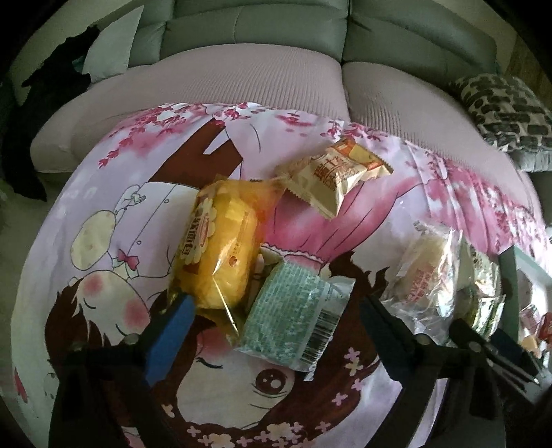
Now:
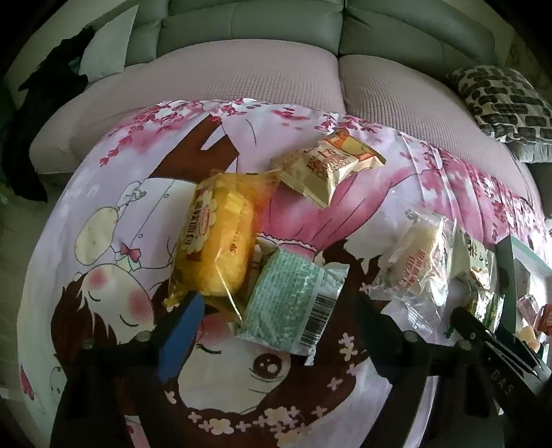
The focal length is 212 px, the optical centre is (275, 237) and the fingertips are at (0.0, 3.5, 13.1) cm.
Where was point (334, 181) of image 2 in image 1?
[342, 191]
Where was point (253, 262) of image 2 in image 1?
[255, 274]
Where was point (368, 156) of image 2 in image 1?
[376, 166]
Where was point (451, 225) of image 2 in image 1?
[457, 237]
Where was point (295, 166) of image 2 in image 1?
[302, 174]
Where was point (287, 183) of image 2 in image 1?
[293, 191]
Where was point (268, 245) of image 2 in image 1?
[271, 256]
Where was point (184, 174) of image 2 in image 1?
[185, 179]
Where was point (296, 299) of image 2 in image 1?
[299, 314]
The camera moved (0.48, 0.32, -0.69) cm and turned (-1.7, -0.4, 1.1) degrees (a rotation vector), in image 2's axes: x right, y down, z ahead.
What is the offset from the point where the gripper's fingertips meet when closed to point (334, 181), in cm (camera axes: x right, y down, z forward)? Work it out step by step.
Match in image 1: (342, 191)
Lens distortion: small
With the camera's turn undone = (342, 191) rotated by (1.7, 0.4, -1.1) degrees = (343, 183)
Disparity in x = 343 - 334 = 9 px, too small to triangulate
Depth: about 15.6 cm
Right of the camera: about 4.6 cm
Down from the camera: about -4.3 cm
Offset = (right, down, depth) - fingertips = (4.6, -4.3, 15.6) - (0.0, 3.5, 13.1) = (4.6, -7.8, 2.5) cm
Between the fingers? no
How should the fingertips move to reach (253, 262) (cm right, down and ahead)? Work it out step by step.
Match in image 1: (255, 274)
Lens distortion: small
With the camera's turn undone = (255, 274) rotated by (1.7, 0.4, -1.1) degrees = (257, 268)
Disparity in y = 268 - 262 = 6 px, too small to triangulate
Depth: about 13.6 cm
Right of the camera = (x - centre x) * depth / focal length = (253 - 275) * 13.6 / 212 = -1.4 cm
Down from the camera = (y - centre y) * depth / focal length = (262 - 237) * 13.6 / 212 = 1.6 cm
Offset = (right, down, depth) - fingertips = (-1.4, 1.6, 13.6) - (0.0, 3.5, 13.1) = (-1.4, -1.9, 0.5) cm
Between the fingers? maybe
